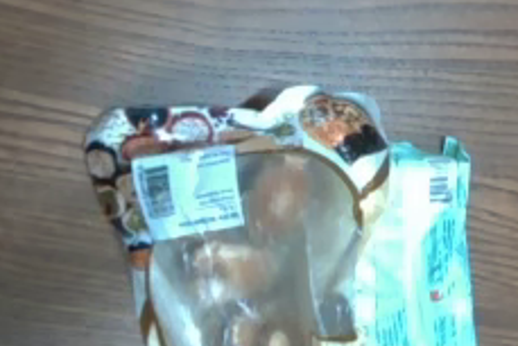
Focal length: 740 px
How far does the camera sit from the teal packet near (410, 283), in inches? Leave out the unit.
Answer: 14.7
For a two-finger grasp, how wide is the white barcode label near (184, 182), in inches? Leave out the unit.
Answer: 1.8
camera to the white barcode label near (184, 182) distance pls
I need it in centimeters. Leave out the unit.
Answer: 34.1
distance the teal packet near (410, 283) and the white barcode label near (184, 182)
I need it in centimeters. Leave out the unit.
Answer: 12.7
